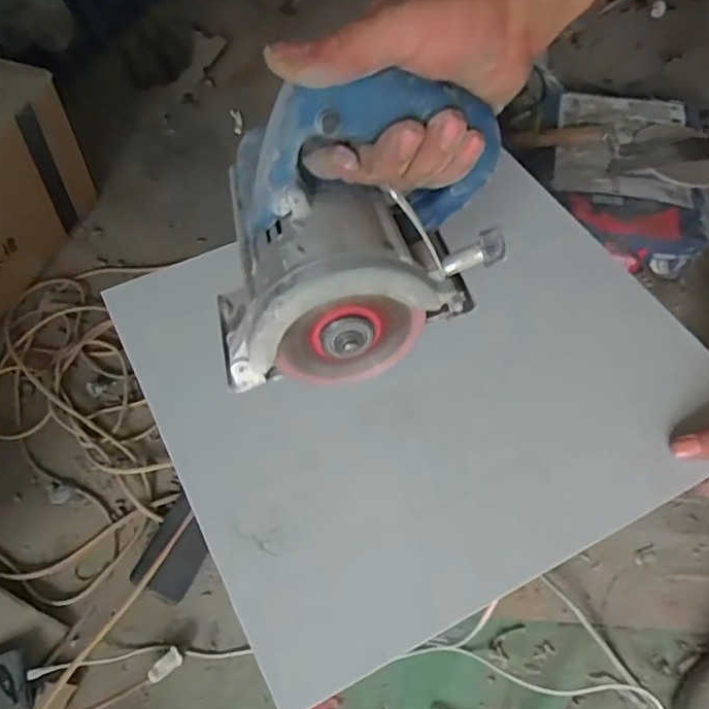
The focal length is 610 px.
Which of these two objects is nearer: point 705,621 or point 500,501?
point 500,501

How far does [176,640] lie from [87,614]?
0.124 m

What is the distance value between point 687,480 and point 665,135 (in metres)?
0.910

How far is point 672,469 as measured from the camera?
495 mm

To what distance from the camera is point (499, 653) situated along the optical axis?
0.762 m

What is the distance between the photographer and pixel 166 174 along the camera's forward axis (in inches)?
47.92

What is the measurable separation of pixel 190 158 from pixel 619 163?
825 millimetres

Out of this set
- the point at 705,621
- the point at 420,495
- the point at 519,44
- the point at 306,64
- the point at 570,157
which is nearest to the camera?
the point at 306,64

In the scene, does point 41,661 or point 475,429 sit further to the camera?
point 41,661

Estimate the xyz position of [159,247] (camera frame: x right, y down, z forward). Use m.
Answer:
(-0.364, -0.198, 1.119)

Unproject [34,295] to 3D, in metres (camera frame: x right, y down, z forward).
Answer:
(-0.556, -0.103, 1.026)

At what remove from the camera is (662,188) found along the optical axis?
1101mm

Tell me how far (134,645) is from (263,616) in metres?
0.434

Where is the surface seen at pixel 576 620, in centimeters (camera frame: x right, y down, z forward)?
(28.7, 34.5, 78.6)

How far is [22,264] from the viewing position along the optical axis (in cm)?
100.5

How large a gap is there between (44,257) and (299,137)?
889mm

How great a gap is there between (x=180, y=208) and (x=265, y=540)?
34.76 inches

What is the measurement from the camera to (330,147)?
0.344 meters

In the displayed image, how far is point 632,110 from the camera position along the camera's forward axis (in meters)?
1.228

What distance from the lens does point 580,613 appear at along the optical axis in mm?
793

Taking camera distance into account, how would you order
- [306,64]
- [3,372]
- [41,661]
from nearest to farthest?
[306,64]
[41,661]
[3,372]

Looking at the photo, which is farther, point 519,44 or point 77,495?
point 77,495

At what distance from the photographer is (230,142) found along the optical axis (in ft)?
4.249
